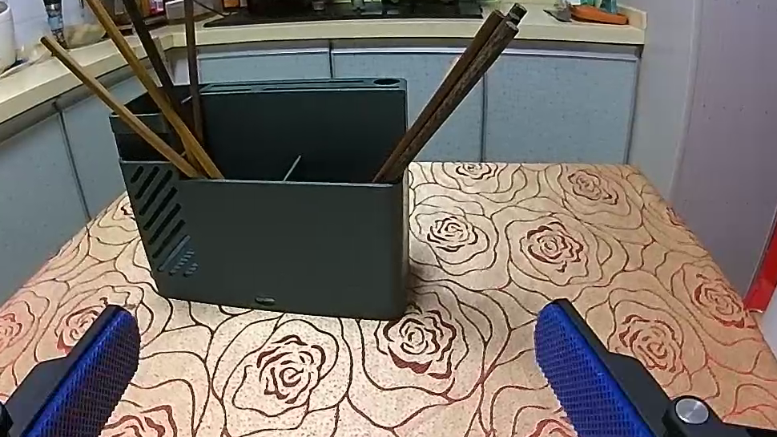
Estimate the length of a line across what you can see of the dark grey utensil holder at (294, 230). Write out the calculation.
Real span ≈ 17.1 cm
Edge pixels: (258, 82), (259, 307)
Span in the image = √((259 − 258)² + (307 − 82)²) = 225 px
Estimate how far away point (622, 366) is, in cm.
7.4
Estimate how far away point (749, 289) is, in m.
0.841
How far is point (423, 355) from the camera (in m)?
0.317
